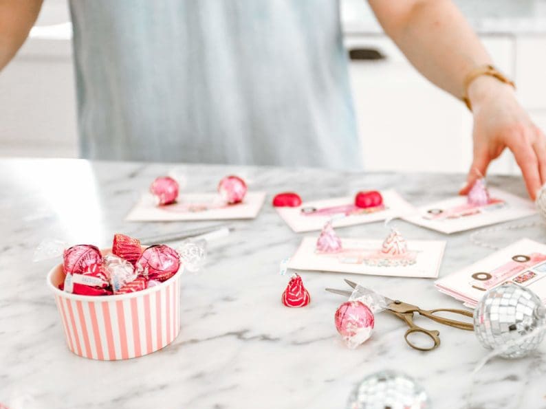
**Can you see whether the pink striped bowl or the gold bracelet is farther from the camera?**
the gold bracelet

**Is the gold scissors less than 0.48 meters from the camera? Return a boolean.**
false

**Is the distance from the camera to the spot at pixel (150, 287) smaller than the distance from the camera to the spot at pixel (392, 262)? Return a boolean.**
true

